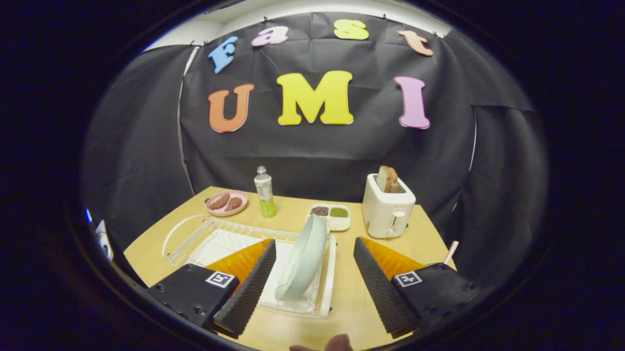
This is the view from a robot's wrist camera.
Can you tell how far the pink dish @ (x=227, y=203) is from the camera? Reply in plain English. The z-distance from the camera to the pink dish @ (x=227, y=203) is 63.9 cm.
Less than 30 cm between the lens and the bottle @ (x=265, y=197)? no
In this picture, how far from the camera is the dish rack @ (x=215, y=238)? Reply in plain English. The z-distance from the camera to the dish rack @ (x=215, y=238) is 40.9 cm.
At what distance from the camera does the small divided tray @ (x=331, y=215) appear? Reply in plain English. The distance from the camera to the small divided tray @ (x=331, y=215) is 58.5 cm.
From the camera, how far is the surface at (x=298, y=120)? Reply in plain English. Looking through the camera, the surface at (x=298, y=120) is about 68.7 cm away.
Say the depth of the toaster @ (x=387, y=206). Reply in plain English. In this image, the depth of the toaster @ (x=387, y=206) is roughly 40.7 cm.
